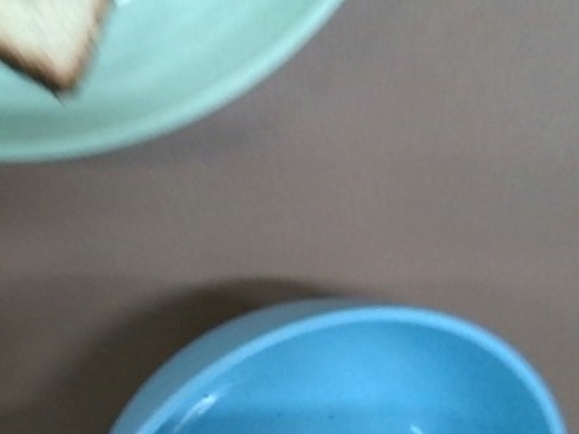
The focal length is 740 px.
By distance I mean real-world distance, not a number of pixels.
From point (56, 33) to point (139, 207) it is 5.1 centimeters.
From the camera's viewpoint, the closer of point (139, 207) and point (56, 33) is point (56, 33).
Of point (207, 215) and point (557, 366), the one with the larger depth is point (557, 366).
